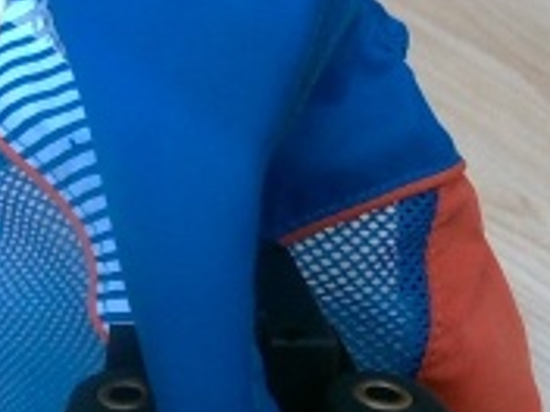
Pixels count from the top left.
How far from the camera would you say the surface at (457,182) is? Spell it out.
thirteen centimetres
Estimate the distance from the camera to the surface at (23,201). Spell it out.
eleven centimetres
How far is the surface at (542,113) from me, looking through this camera? Spell it out.
thirty centimetres
Tell me the distance from the camera to the surface at (351,391). Spell it out.
seven centimetres
Depth to the surface at (29,326), please. Spell it out.
eleven centimetres
From this vantage point, how far off is the surface at (442,326)? Spell it out.
thirteen centimetres
Give me the depth of the surface at (532,238). Spell it out.
twenty-seven centimetres
